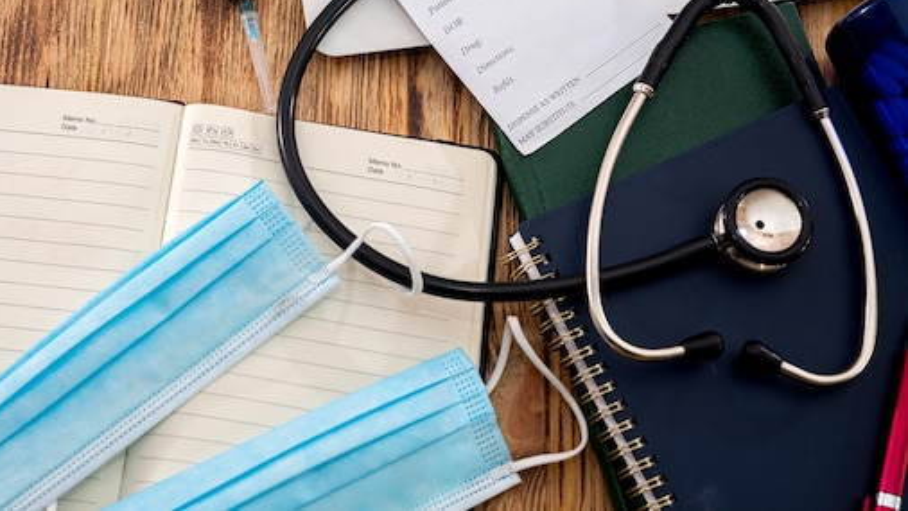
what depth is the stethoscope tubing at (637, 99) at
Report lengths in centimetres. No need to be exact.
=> 76
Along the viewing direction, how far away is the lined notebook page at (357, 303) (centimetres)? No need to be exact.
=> 77
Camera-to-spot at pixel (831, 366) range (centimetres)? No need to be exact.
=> 74
